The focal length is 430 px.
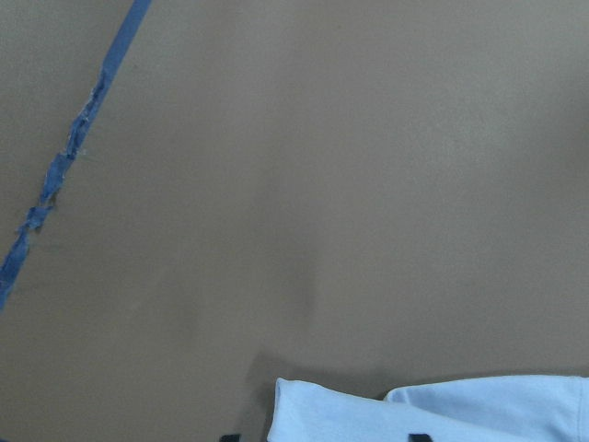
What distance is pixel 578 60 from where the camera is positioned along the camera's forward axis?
11.74 inches

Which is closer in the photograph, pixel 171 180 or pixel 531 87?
pixel 171 180

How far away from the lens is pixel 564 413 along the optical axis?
23.4 cm

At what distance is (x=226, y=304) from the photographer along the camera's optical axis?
0.748 feet

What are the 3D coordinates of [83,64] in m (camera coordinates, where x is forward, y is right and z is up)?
(0.250, -0.124, 0.093)

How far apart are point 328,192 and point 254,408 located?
0.123 metres

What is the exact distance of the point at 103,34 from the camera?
257mm

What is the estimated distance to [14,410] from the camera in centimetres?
20.3

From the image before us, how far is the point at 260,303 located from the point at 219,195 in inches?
2.54

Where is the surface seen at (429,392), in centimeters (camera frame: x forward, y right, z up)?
(22.8, 7.2, -9.0)

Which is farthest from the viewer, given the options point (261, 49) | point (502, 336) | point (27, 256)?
point (261, 49)

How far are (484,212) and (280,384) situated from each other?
157 millimetres

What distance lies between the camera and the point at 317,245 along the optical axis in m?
0.242

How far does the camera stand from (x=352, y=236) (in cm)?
24.6

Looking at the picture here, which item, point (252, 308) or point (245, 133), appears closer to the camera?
point (252, 308)

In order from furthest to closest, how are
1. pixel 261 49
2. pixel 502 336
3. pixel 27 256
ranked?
pixel 261 49, pixel 502 336, pixel 27 256

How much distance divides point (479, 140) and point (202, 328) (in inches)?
8.01

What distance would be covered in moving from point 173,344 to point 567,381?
0.712 feet

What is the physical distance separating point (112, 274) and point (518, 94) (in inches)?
10.87

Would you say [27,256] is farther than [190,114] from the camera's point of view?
No

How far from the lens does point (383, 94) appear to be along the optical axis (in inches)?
10.69

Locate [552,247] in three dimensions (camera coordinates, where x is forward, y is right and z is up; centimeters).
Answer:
(26.1, 15.7, -1.4)

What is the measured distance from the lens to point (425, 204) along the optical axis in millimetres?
257
